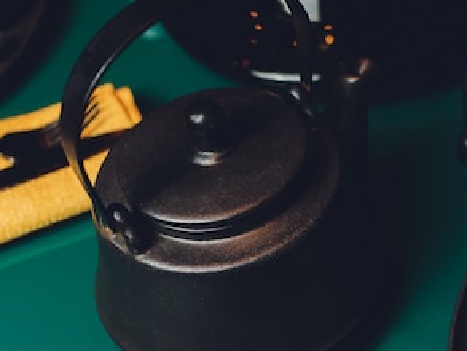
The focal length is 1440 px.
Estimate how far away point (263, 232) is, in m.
0.680
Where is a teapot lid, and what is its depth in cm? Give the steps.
Position in the image: (212, 158)
Edge pixels: (118, 189), (308, 130)
Size in pixels = sqrt((308 - 118)^2 + (189 - 130)^2) = 199 px
True size ≈ 9.4 cm
Distance from the camera = focal length * true size / size in pixels = 1440 * 9.4 / 199 = 68.0 cm
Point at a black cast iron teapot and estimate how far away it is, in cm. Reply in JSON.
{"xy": [227, 209], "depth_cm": 66.9}
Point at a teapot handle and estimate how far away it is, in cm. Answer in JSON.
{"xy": [134, 31], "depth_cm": 63.9}
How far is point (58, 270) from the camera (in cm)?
80.1
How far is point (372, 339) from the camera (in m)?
0.766
